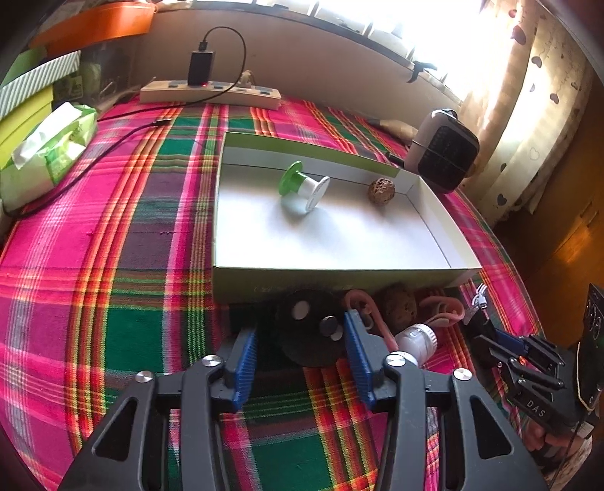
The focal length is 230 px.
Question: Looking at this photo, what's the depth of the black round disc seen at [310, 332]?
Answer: Maybe 111 mm.

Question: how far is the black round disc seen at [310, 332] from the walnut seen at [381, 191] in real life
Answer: About 172 mm.

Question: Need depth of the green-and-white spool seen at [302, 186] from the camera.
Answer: Maybe 177 mm.

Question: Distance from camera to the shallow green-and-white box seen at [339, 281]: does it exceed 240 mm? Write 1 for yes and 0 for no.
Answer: 0

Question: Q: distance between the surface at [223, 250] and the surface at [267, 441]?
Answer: It's about 116 mm.

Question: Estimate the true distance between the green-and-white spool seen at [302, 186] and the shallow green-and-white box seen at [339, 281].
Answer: Around 87 mm.

